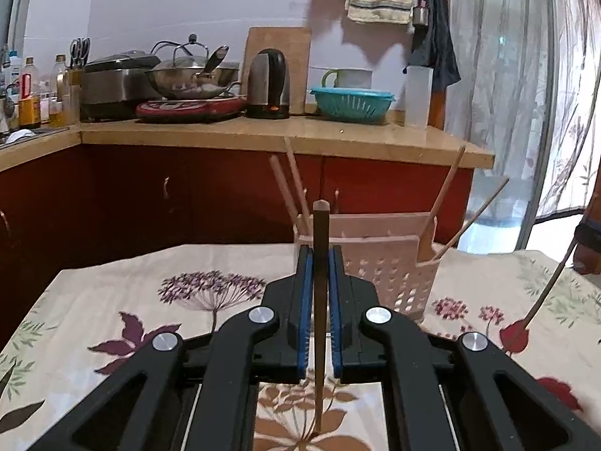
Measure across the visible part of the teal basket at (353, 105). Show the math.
Real size ≈ 23.5 cm
Opposite edges: (316, 102), (388, 108)
Size in the image = √((388 - 316)² + (108 - 102)²) = 72 px
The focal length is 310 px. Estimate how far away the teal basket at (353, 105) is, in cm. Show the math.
Distance = focal length × real size / size in the image = 310 × 23.5 / 72 = 101.2 cm
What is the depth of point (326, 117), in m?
1.091
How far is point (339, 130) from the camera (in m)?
0.813
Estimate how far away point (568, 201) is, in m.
1.580
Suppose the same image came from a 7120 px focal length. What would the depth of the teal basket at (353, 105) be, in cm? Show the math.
Distance = focal length × real size / size in the image = 7120 × 23.5 / 72 = 2323.9 cm
